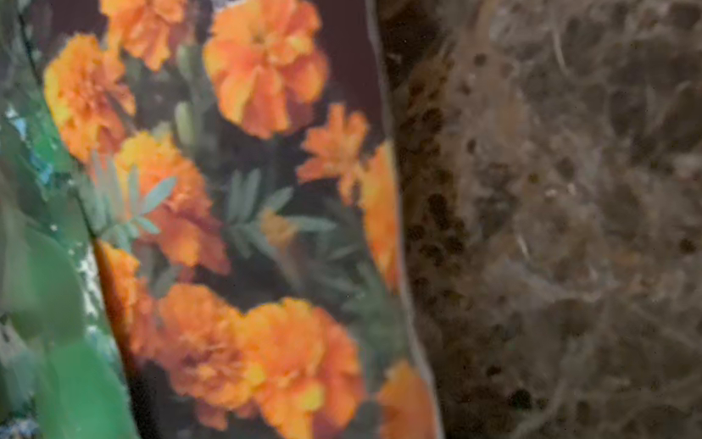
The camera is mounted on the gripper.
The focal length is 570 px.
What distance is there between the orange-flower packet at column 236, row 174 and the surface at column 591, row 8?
Straight line: 66 mm.
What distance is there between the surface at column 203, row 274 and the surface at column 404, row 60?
Straight line: 59 mm.
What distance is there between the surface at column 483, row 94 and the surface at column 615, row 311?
Straight line: 35 mm.
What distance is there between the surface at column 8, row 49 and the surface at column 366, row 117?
Straight line: 99 mm.
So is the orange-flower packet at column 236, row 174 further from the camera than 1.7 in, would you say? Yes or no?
yes
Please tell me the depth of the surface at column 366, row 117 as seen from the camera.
Around 90 mm.
